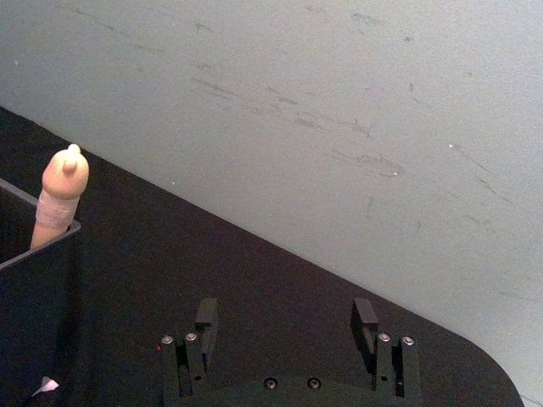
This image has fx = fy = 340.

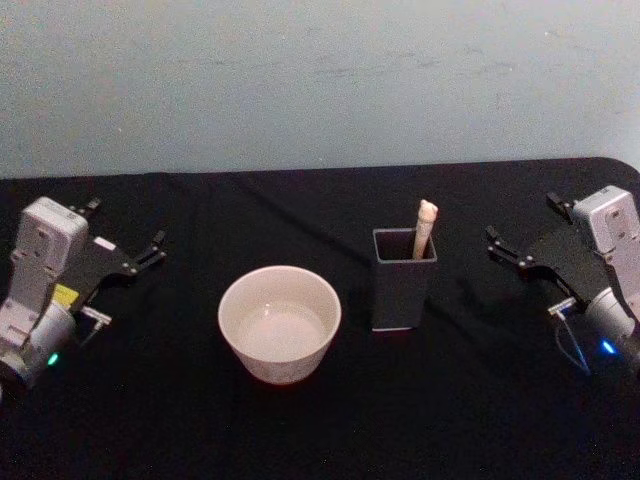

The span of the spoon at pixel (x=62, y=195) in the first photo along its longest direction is 0.044 meters.
